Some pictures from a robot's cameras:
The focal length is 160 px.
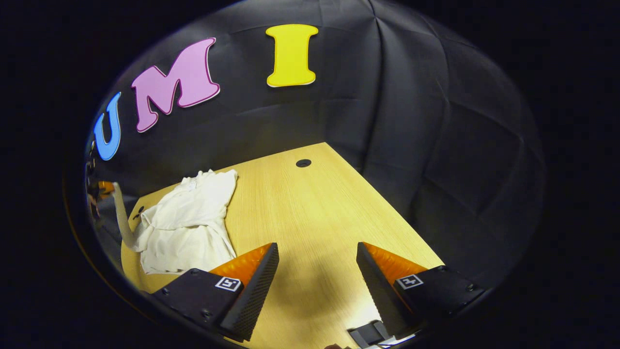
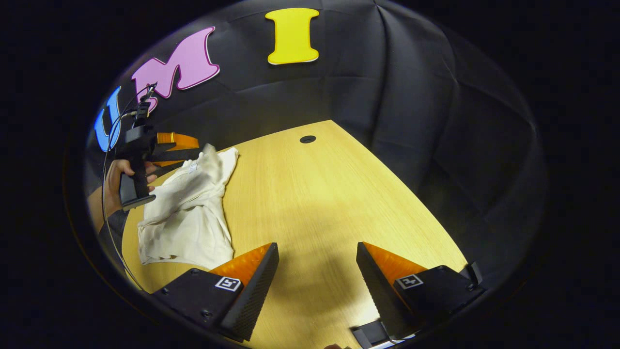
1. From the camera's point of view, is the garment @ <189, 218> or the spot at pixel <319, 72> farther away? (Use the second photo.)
The spot at pixel <319, 72>.
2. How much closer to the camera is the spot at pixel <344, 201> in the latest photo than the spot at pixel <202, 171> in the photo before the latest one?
0.276 m.
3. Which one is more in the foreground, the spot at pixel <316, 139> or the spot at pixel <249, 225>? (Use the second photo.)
The spot at pixel <249, 225>.
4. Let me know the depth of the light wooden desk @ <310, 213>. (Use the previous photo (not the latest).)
0.358 m.
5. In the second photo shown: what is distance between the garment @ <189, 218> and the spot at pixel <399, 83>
0.815 m.
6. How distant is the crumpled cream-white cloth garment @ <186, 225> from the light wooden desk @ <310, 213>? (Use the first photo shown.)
0.368 m.
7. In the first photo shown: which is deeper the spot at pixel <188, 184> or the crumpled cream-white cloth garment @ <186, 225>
The spot at pixel <188, 184>.
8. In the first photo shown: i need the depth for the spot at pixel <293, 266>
0.247 m.
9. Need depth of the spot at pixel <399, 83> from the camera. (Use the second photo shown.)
0.395 m.
